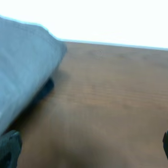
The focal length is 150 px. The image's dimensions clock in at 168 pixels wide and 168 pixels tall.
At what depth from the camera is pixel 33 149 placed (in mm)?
253

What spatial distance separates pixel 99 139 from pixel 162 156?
11.6 centimetres

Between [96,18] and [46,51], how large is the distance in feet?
1.200

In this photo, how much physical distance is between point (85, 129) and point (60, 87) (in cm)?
13.5

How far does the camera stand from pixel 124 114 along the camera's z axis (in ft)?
1.071

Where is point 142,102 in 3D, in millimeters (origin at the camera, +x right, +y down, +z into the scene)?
(142, 46, 359)

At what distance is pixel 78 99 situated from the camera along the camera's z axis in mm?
351

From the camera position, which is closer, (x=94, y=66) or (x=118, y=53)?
(x=94, y=66)

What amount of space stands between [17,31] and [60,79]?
6.66 inches

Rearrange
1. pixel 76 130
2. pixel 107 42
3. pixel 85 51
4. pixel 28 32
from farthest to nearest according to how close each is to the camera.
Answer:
pixel 107 42, pixel 85 51, pixel 76 130, pixel 28 32

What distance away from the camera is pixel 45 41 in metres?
0.261

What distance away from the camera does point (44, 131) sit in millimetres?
279

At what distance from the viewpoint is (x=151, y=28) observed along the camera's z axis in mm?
569

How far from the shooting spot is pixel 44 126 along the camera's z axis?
0.943ft

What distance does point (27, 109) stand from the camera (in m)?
0.316

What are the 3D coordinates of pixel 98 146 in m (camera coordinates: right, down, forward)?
(0.026, 0.110, 0.265)

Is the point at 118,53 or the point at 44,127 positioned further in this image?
the point at 118,53

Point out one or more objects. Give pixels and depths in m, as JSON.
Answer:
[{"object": "navy garment", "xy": [46, 88], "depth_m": 0.360}]
